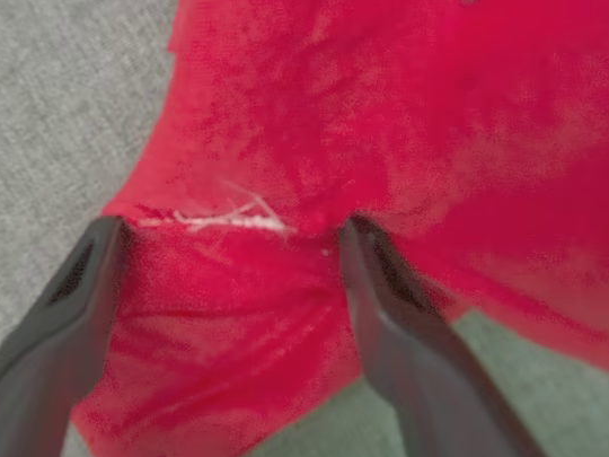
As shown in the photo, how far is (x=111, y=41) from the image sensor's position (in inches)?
3.66

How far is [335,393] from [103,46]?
0.078 meters

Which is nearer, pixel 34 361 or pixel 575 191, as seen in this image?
pixel 34 361

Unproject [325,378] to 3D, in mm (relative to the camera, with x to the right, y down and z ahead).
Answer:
(4, 28, 105)

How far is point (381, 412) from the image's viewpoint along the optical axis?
0.111m

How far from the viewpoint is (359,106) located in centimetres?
9.8

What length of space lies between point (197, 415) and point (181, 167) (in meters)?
0.048

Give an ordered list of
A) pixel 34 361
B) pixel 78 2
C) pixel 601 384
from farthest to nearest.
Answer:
pixel 601 384 → pixel 78 2 → pixel 34 361

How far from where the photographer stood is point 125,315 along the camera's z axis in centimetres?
10.3

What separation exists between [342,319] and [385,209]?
22 millimetres

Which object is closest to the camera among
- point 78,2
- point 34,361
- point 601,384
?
point 34,361

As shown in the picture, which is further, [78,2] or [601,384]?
[601,384]

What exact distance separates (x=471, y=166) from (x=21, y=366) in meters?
0.080

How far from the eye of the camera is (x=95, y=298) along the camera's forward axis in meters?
0.082

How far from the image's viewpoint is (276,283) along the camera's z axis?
104 mm

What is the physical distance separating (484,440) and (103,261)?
0.061 meters

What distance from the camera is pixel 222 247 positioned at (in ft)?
0.332

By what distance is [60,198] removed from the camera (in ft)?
0.323

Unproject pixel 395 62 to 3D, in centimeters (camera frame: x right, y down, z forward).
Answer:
(1.6, -2.9, 9.7)

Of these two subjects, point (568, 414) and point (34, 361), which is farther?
point (568, 414)

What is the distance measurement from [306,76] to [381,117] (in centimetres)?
1.6

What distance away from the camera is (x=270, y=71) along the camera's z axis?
0.303 feet

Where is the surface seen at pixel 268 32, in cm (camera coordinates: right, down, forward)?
(-0.6, -3.3, 9.1)
